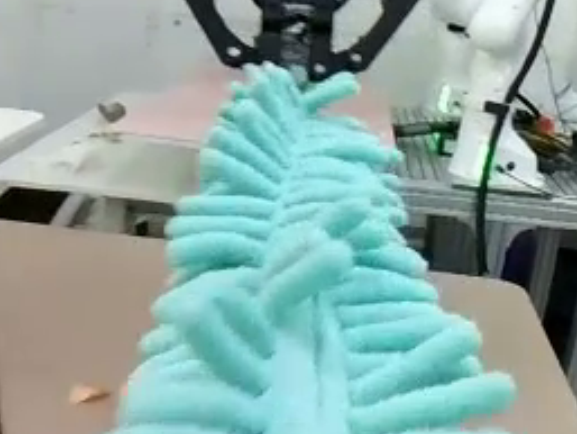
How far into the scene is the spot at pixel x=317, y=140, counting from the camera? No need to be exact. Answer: around 30 cm
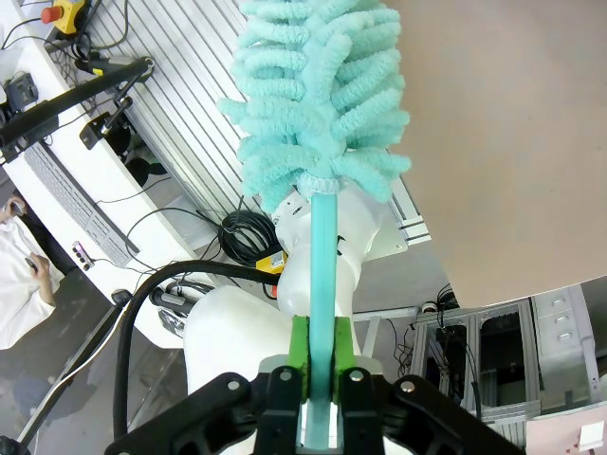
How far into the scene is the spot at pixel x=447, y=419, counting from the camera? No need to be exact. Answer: around 8 cm
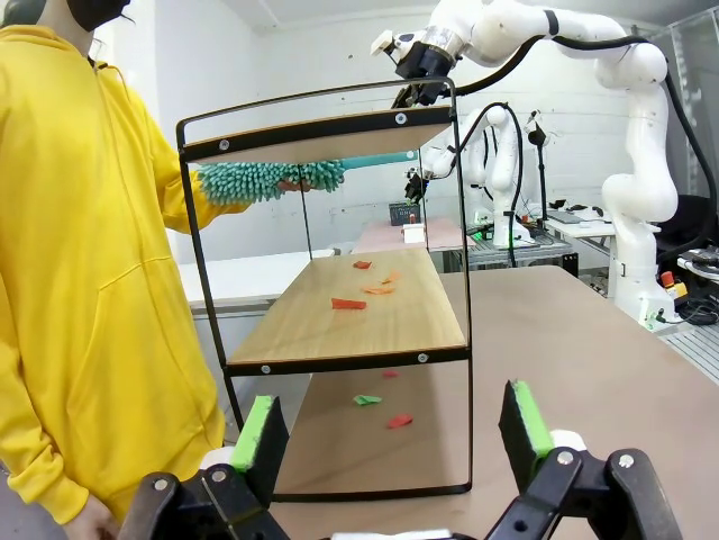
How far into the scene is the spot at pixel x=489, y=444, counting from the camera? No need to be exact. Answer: around 41 cm
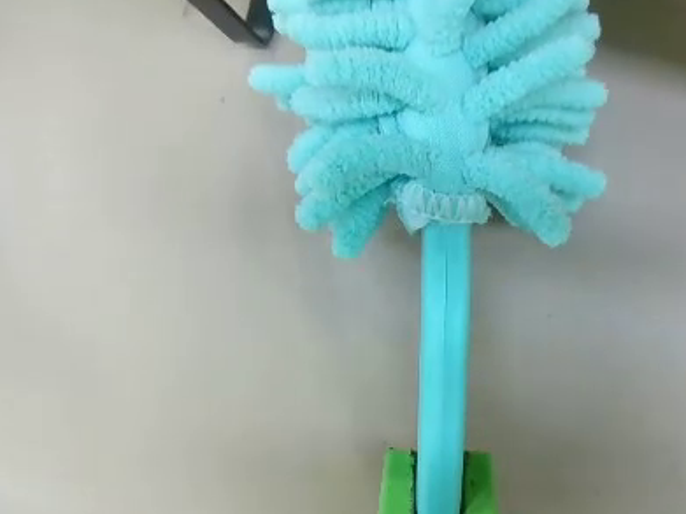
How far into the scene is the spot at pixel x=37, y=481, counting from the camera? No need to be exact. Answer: around 24 cm
